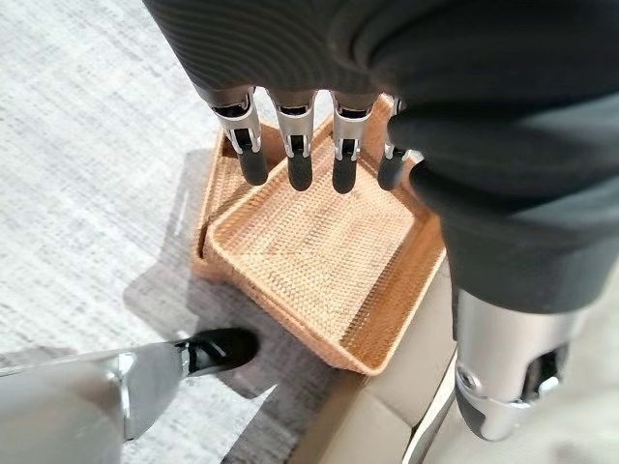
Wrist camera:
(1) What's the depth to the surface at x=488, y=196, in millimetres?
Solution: 55 mm.
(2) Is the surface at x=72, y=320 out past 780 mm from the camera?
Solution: No.
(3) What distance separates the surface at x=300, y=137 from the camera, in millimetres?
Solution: 159 mm.
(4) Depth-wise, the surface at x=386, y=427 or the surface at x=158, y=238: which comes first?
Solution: The surface at x=386, y=427.
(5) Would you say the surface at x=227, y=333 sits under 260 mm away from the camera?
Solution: No.
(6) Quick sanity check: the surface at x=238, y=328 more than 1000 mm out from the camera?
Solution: No.
